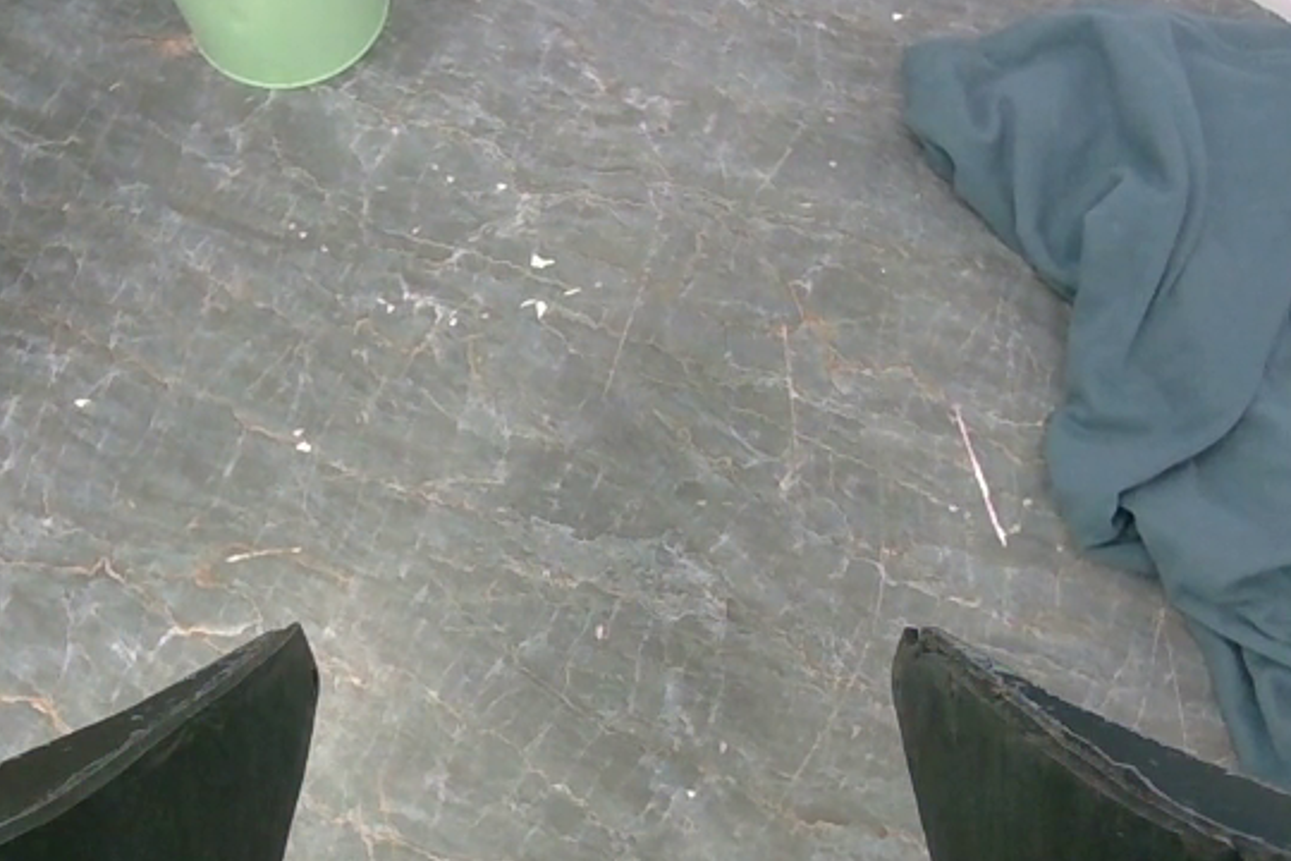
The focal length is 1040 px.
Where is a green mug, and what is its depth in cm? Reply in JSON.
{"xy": [283, 15], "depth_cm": 48.5}
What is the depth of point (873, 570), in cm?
46.4
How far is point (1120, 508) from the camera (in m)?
0.43
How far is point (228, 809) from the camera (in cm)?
11.4
